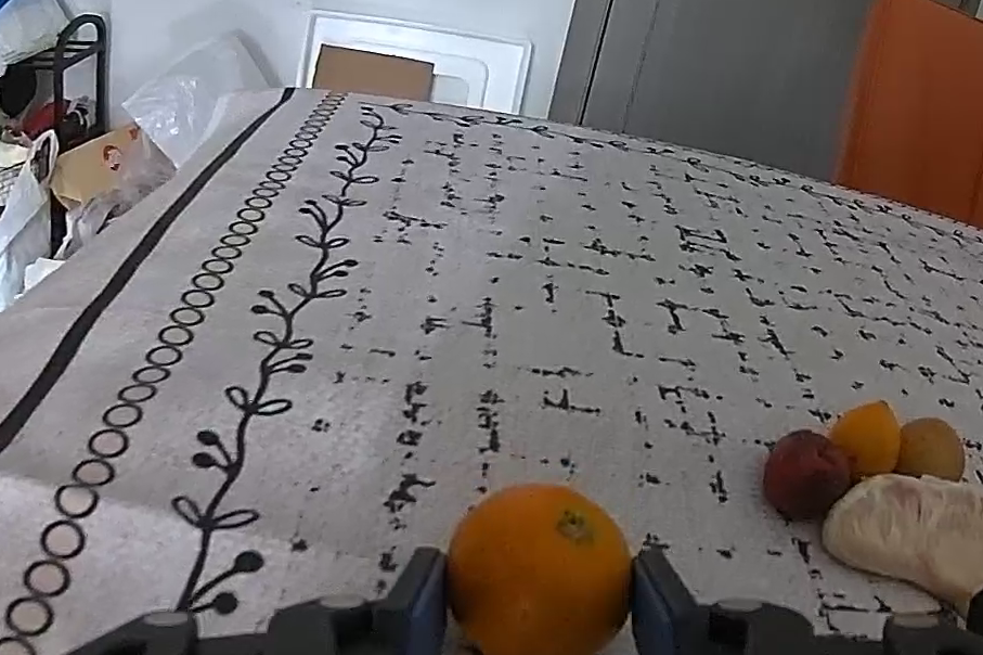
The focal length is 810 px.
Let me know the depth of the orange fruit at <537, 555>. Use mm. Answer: Depth: 139 millimetres.
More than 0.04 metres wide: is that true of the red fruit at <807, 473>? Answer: No.
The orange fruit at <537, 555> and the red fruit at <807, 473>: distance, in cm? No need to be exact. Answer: It comes to 11 centimetres.
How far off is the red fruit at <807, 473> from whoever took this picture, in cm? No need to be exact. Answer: Depth: 22 centimetres.
